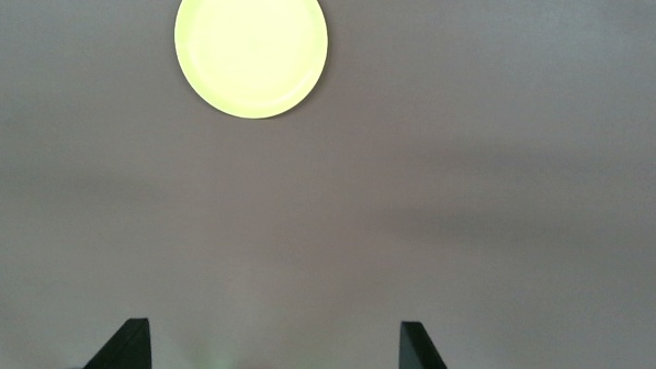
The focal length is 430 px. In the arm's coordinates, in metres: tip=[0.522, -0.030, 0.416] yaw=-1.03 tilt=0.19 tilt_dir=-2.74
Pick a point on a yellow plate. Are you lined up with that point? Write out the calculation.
Yellow plate: pixel (251, 38)
Where the gripper would land: (304, 128)
Error right in the picture ~ -0.064 m
Error up in the picture ~ 0.113 m
Picture right, in the arm's axes = (cos(yaw), sin(yaw)) = (cos(-1.03), sin(-1.03)) = (0.515, -0.857)
Picture up, in the arm's axes = (-sin(yaw), cos(yaw)) = (0.857, 0.515)
Move = error right * picture right + error up * picture up = -0.064 * (0.515, -0.857) + 0.113 * (0.857, 0.515) = (0.064, 0.113) m
Target = tip + move = (0.522, -0.030) + (0.064, 0.113) = (0.586, 0.083) m
Length of the move = sqrt(0.064**2 + 0.113**2) = 0.130 m
Lined up (within 0.02 m)? 0.130 >= 0.02, so no
